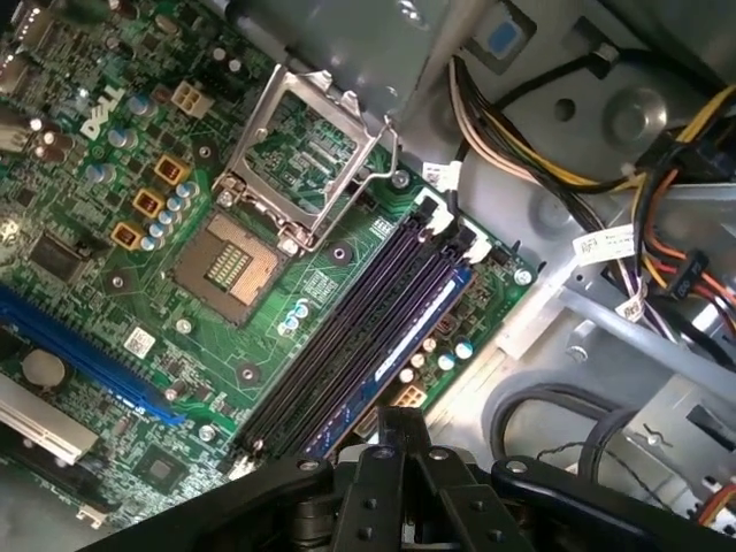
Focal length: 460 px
In the comparison between the ram seen at <385, 361> and the point at <331, 81>, the closer to the camera is the point at <331, 81>.
In this image, the depth of the motherboard seen at <231, 173> is roughly 200 mm.
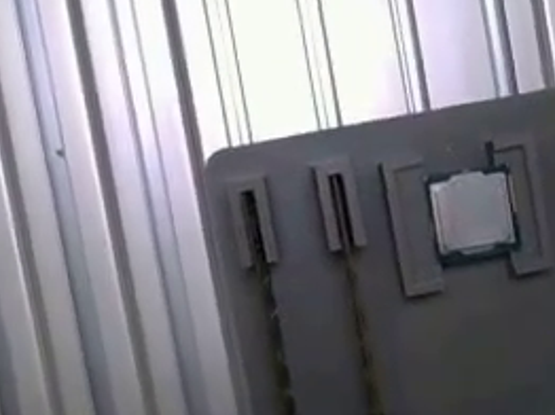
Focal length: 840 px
In this image, the depth of the ram seen at <365, 356> is roughly 353 mm.
